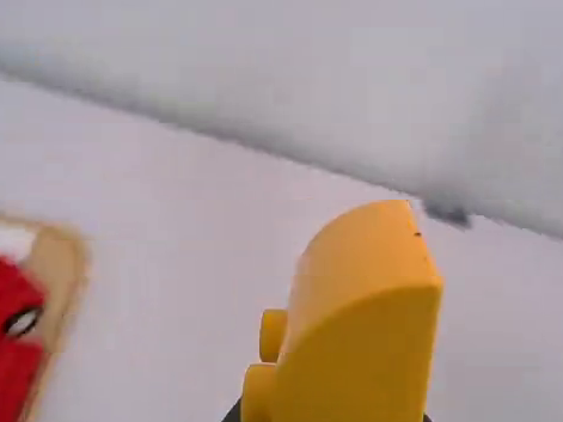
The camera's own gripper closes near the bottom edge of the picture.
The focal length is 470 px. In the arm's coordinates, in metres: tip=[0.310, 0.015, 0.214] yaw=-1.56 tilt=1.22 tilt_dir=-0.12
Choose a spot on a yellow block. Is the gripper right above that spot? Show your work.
Yellow block: pixel (354, 383)
Spot straight below the gripper: (324, 411)
Gap right in the picture ≈ -0.006 m, ignoring height (the point only appears right of the landing spot because of the viewpoint)
Gap up in the picture ≈ -0.008 m, ignoring height (the point only appears above the landing spot because of the viewpoint)
Picture right, in the arm's axes = (cos(yaw), sin(yaw)) = (cos(-1.56), sin(-1.56)) = (0.011, -1.000)
Picture up, in the arm's axes = (-sin(yaw), cos(yaw)) = (1.000, 0.011)
Move = gap right × picture right + gap up × picture up = -0.006 × (0.011, -1.000) + (-0.008) × (1.000, 0.011) = (-0.008, 0.006) m
New position = tip + move = (0.310, 0.015) + (-0.008, 0.006) = (0.302, 0.021) m
Distance to move = √((-0.008)² + 0.006²) = 0.010 m
Lined up (within 0.02 m)? 0.010 < 0.02, so yes
